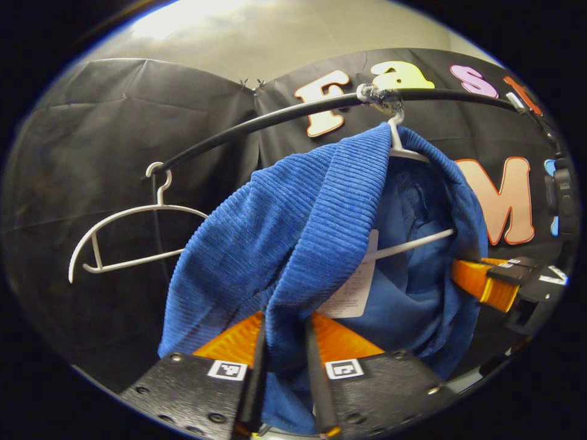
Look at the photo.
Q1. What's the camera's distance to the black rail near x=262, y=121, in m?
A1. 0.187 metres.

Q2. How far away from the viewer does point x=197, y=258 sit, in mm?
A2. 93 millimetres.

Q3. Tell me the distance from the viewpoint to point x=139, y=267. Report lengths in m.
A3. 0.367 metres.

